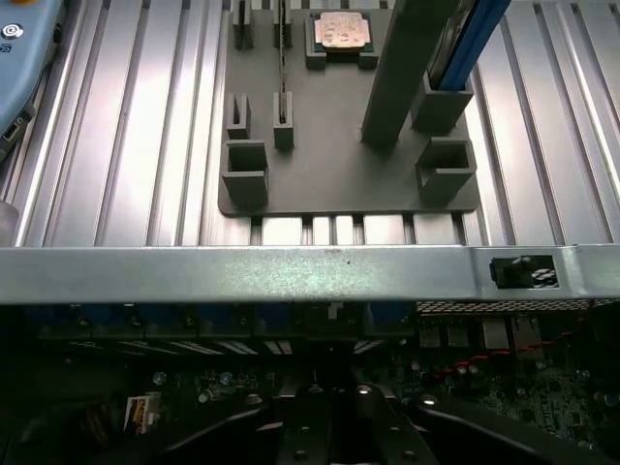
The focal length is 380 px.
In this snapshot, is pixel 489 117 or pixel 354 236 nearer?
pixel 354 236

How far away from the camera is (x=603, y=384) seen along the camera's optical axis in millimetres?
242

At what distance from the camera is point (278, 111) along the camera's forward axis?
301 mm

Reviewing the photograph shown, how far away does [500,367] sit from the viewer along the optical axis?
0.244 metres

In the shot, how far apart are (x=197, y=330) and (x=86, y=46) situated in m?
0.351

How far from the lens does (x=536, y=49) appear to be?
37.2 cm

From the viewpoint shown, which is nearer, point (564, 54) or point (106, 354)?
point (106, 354)

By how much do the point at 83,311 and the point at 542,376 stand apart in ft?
0.863

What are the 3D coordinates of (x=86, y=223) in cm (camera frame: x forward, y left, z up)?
(29.4, 17.2, 1.1)

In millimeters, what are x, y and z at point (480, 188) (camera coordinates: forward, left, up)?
(315, -142, 41)

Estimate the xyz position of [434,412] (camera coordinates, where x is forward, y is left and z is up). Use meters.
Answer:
(0.099, -0.033, -0.046)

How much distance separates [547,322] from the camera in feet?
0.787

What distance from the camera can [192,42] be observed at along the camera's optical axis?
36.8cm

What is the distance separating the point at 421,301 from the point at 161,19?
15.75 inches

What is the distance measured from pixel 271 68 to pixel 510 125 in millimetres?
221

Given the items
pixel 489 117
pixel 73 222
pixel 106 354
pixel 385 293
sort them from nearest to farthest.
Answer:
pixel 385 293, pixel 106 354, pixel 73 222, pixel 489 117

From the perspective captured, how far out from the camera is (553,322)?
242 mm

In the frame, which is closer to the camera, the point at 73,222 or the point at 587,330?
the point at 587,330

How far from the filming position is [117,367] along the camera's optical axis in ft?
0.725

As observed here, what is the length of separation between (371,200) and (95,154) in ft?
0.760

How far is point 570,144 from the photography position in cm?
33.1

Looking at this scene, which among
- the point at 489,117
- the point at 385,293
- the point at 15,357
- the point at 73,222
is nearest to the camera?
the point at 385,293
